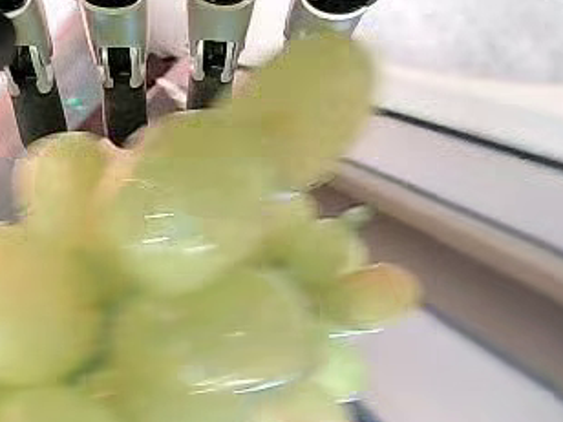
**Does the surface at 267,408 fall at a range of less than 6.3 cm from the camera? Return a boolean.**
false

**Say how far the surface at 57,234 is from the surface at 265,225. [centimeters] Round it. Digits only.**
4

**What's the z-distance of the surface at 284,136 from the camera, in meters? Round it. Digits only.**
0.10

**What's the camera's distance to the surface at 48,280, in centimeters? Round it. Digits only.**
9

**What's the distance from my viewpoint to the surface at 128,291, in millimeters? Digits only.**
97

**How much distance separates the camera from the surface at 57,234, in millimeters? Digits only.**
94

